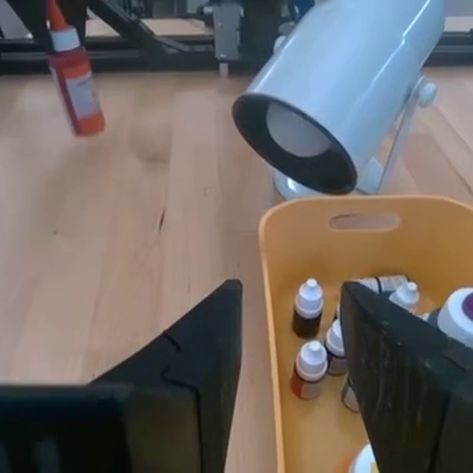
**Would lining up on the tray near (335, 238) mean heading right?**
yes

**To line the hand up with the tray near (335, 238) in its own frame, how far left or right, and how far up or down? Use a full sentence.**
The alignment correction needed for the tray near (335, 238) in the end effector's frame is 4.0 centimetres right and 4.3 centimetres down.

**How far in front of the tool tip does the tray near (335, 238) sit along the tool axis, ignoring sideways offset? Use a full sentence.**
The axial distance from the jaws to the tray near (335, 238) is 16.7 centimetres.

